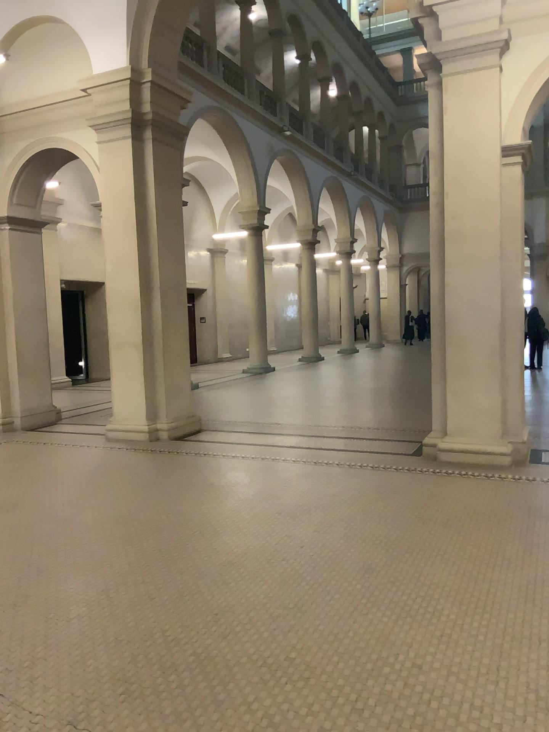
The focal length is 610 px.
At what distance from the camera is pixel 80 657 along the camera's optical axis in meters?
2.83

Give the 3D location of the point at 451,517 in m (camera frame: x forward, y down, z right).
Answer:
(4.50, 1.19, 1.33)

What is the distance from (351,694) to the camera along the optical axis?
249 cm

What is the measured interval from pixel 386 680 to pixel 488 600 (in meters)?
0.95

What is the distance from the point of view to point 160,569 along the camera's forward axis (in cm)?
379

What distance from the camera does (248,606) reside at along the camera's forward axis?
10.7 ft

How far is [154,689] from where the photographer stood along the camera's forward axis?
2576mm

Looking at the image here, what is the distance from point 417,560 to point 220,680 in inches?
64.3

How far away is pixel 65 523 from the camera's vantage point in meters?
4.64

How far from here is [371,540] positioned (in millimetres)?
4145

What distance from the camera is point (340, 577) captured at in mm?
3586

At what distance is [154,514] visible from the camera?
4.80m

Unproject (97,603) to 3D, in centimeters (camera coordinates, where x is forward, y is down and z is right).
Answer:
(335, 136, -97)

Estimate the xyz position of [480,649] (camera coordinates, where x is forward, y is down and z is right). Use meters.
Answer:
(2.79, 1.34, 0.95)
